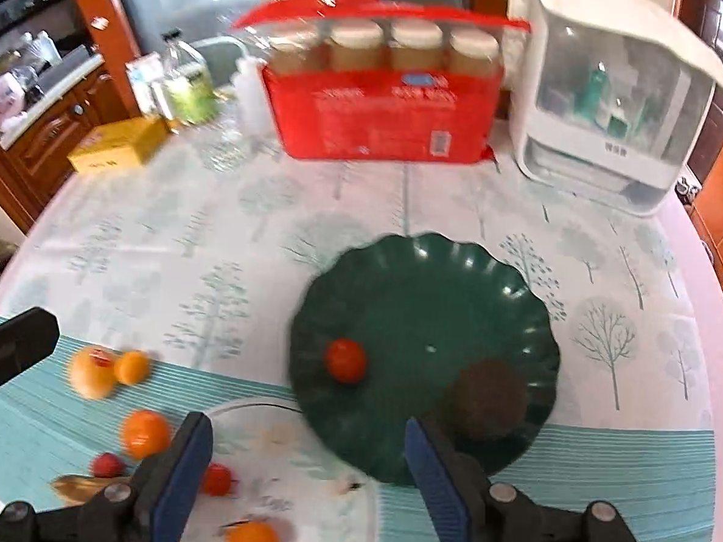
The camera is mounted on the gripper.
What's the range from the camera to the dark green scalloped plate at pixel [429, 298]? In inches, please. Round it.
13 in
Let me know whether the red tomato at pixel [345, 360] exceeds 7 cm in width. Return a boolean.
false
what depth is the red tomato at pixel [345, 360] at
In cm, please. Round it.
30 cm
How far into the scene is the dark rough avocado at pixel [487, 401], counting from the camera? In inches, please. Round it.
9 in
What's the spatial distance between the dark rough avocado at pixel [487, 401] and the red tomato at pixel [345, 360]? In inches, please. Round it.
5 in
